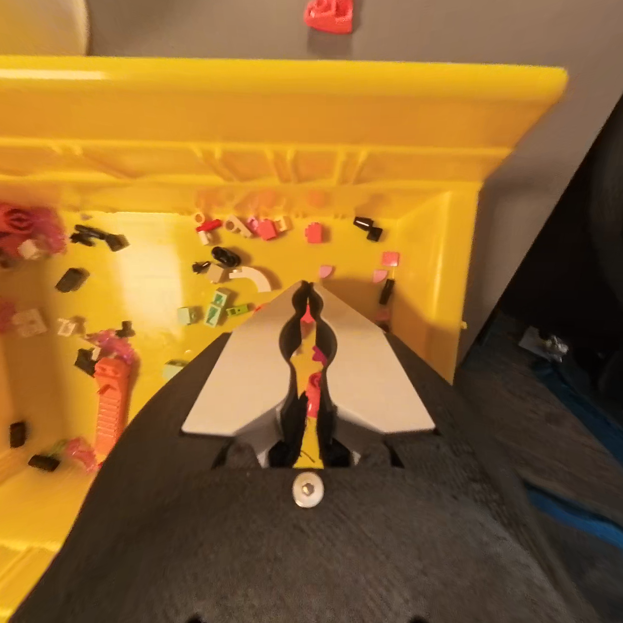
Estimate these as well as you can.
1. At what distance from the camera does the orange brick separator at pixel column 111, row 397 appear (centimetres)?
17.5 cm
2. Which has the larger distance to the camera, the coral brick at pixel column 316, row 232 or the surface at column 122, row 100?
the coral brick at pixel column 316, row 232
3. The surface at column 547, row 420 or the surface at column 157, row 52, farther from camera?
the surface at column 547, row 420
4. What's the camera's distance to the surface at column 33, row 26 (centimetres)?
12.6 cm
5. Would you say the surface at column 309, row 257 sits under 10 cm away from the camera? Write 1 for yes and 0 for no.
0
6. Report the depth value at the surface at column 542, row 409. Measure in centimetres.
89.3 cm
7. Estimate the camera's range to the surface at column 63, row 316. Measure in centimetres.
17.2 cm
